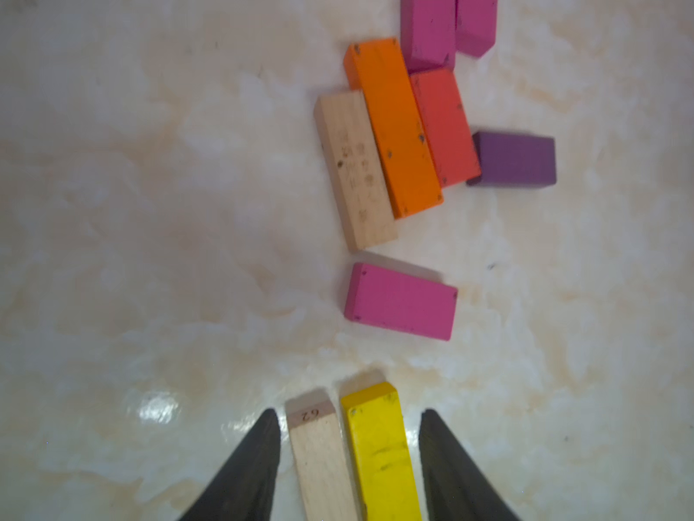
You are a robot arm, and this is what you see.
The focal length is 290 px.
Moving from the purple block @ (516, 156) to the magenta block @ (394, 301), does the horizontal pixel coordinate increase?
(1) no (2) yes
1

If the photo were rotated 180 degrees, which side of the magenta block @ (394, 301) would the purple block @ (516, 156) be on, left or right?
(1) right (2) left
2

